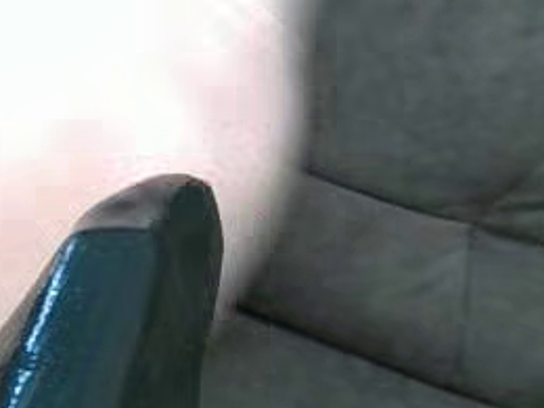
what depth is pixel (411, 193) at
[inches] 21.3 in
Along the viewing direction, how far away is pixel (40, 404) (inches)? 2.3 in
please estimate depth for pixel (346, 38)
[inches] 19.8 in
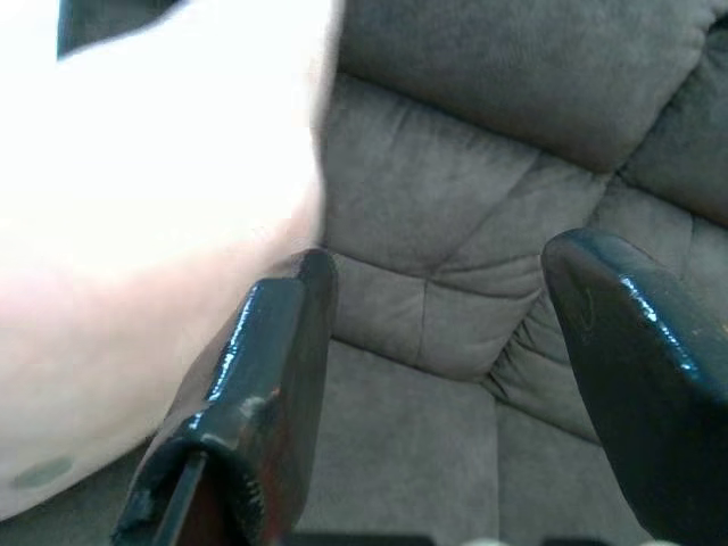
what depth is pixel (440, 243) at
[inches] 21.2 in
Along the viewing direction, how far away is pixel (445, 408) (inches)? 22.6 in
please estimate depth for pixel (544, 89)
[inches] 17.8 in
